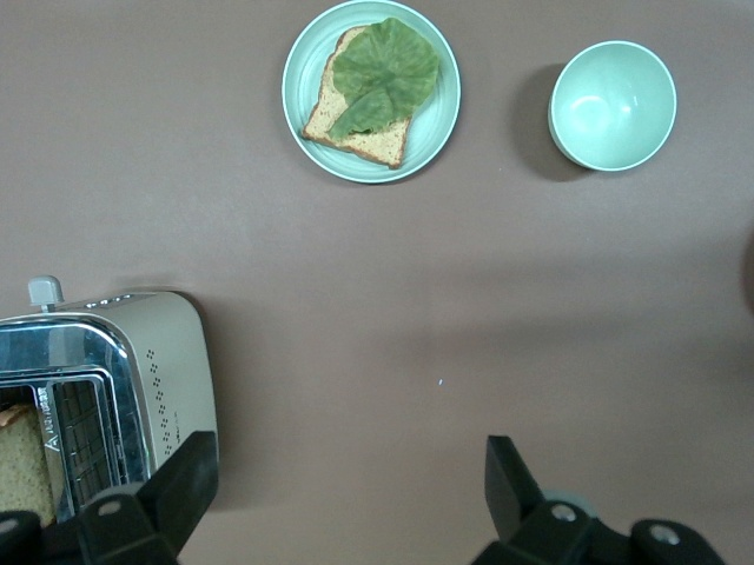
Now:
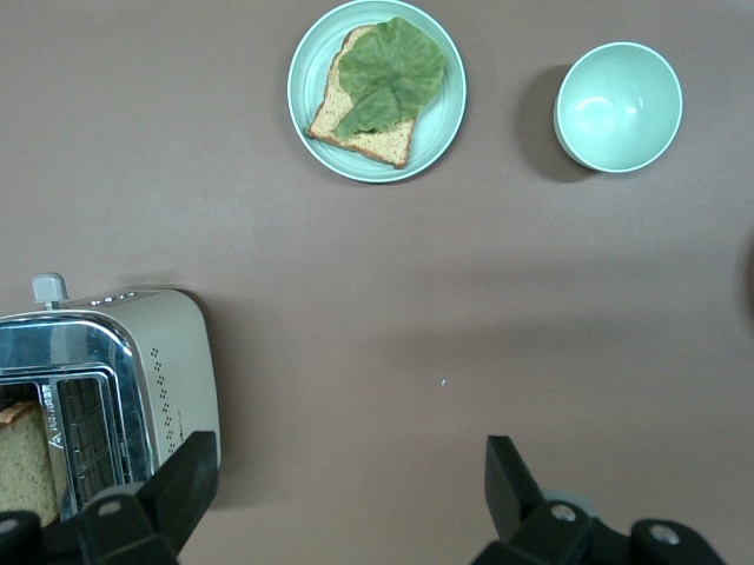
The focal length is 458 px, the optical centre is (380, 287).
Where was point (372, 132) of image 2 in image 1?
[367, 132]
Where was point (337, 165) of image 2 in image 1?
[332, 166]
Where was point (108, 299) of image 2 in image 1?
[104, 301]
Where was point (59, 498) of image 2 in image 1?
[56, 501]
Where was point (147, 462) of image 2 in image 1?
[144, 464]
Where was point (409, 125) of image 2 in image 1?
[404, 125]
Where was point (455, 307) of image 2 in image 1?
[451, 307]
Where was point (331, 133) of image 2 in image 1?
[326, 134]
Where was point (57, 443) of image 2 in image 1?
[53, 445]
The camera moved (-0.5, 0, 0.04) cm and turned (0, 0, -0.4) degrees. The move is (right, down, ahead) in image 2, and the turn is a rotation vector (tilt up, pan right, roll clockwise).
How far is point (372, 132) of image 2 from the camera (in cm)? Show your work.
Same point in image 1: (367, 132)
Lens distortion: small
With the camera's turn undone = (367, 132) rotated by (0, 0, 0.4) degrees = (368, 132)
Parallax in x = 368 - 372 = -4 px, too small to triangulate
Depth by eye ≈ 51.0 cm
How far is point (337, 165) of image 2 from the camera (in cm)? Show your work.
Same point in image 1: (332, 166)
Lens distortion: small
With the camera's turn undone = (332, 166) rotated by (0, 0, 0.4) degrees = (333, 166)
Parallax in x = 333 - 337 = -4 px, too small to triangulate
Depth by eye ≈ 52.3 cm
